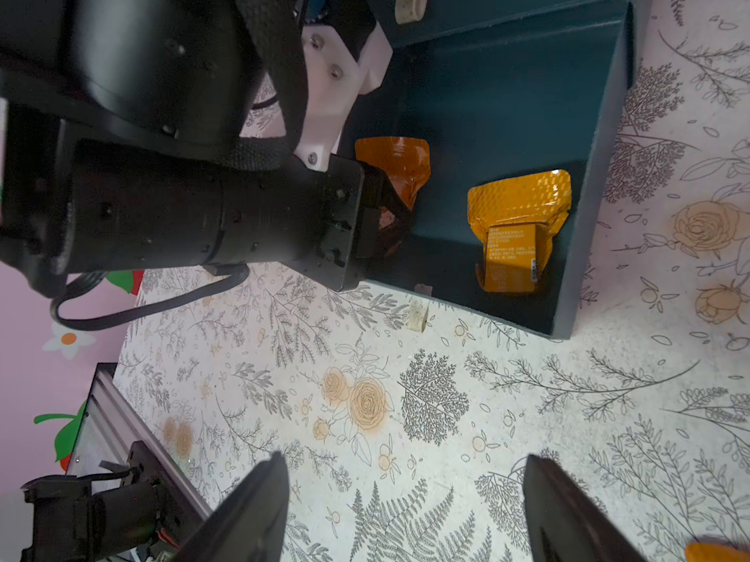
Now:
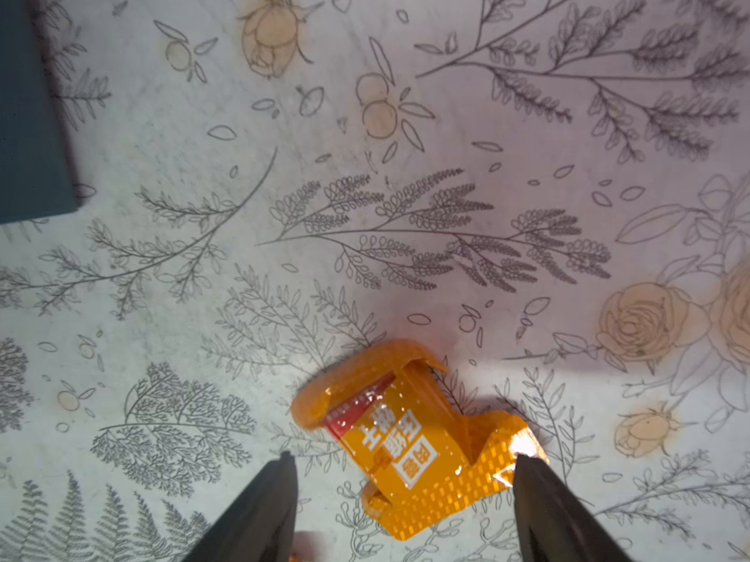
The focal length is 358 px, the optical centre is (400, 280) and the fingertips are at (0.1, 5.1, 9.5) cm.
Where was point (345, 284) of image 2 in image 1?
[728, 464]
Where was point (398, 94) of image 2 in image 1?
out of view
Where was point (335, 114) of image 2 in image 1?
out of view
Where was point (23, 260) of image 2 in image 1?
[498, 358]
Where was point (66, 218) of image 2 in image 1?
[536, 347]
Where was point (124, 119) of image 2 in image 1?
[599, 314]
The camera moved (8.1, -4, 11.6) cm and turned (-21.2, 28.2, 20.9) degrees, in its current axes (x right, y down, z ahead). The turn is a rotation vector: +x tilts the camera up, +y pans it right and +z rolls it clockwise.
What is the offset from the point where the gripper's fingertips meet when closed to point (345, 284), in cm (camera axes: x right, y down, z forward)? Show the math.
Same point in image 1: (728, 464)
Lens distortion: small
With the camera's turn undone = (728, 464) rotated by (21.2, -28.2, -20.9) degrees = (493, 231)
Disparity in x = 493 - 345 = 148 px
Pixels from centre = 493 - 400 = 93 px
Depth = (focal length * move right - pixels from centre * move ahead) / disparity = (358 * 8.1 - 93 * 11.6) / 148 = (2899.8 - 1078.8) / 148 = 1821 / 148 = 12.3 cm
Right of the camera = (x - centre x) * depth / focal length = (345 - 400) * 12.3 / 358 = -1.9 cm
Down from the camera = (y - centre y) * depth / focal length = (284 - 280) * 12.3 / 358 = 0.1 cm
From the fingertips = (right, down, depth) - fingertips = (-1.9, 0.1, 12.3) - (0.1, 5.1, 9.5) = (-2.0, -5.0, 2.8) cm
Would closing now pinch that exact spot? no
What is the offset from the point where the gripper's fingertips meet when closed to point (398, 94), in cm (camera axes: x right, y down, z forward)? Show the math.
Same point in image 1: out of view, so can't triangulate
Estimated depth: about 10.8 cm
Right of the camera: about -0.1 cm
Down from the camera: about -5.2 cm
From the fingertips = (right, down, depth) - fingertips = (-0.1, -5.2, 10.8) - (0.1, 5.1, 9.5) = (-0.2, -10.3, 1.3) cm
Would closing now pinch that exact spot? no
